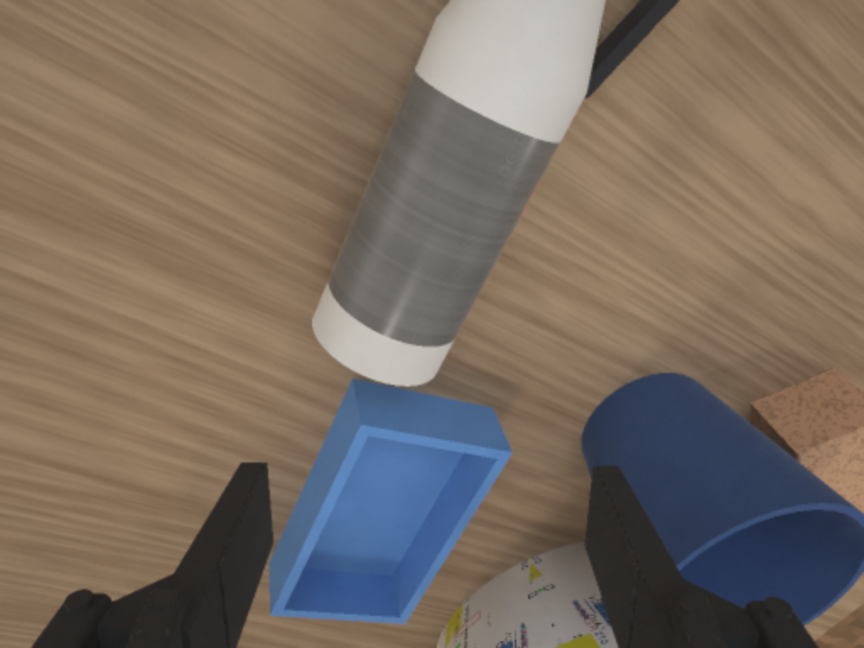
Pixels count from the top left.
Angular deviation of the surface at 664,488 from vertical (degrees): 9 deg
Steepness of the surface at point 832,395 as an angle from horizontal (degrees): 90 deg
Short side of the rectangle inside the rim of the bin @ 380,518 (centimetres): 5.2 centimeters
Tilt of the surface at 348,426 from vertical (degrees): 1 deg
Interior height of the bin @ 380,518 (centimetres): 2.1 centimeters
